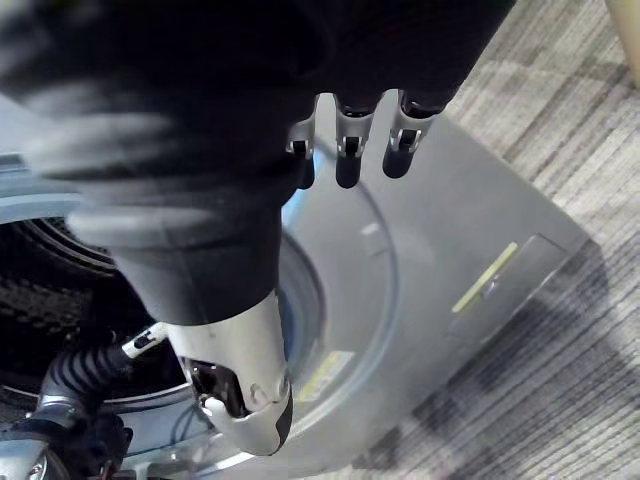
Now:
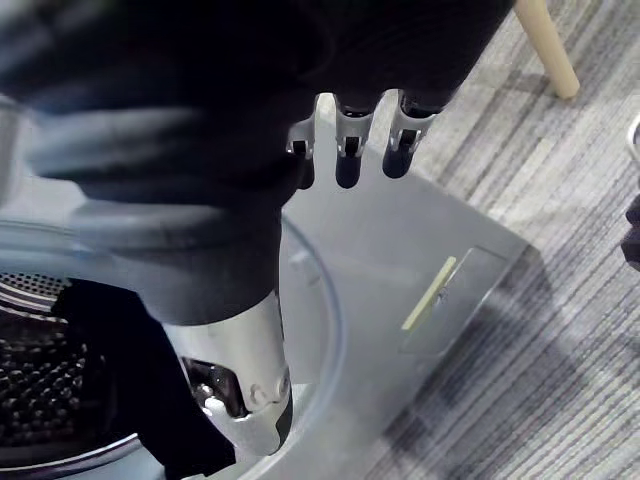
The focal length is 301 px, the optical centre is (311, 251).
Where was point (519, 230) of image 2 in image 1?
[580, 223]
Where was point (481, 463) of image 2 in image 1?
[513, 447]
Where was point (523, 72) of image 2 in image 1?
[599, 59]
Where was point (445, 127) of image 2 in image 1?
[507, 112]
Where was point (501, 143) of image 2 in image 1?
[568, 132]
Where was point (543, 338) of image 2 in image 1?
[593, 333]
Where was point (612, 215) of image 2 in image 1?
out of view
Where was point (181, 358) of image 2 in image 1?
on the gripper
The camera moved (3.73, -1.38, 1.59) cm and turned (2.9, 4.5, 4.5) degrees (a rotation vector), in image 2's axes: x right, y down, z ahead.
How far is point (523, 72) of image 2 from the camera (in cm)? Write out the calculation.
Same point in image 1: (599, 59)
Lens distortion: too large to triangulate
Depth by eye: about 43.5 cm
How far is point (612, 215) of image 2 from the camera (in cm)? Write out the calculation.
Same point in image 1: out of view, so can't triangulate
Depth by eye: about 32.9 cm
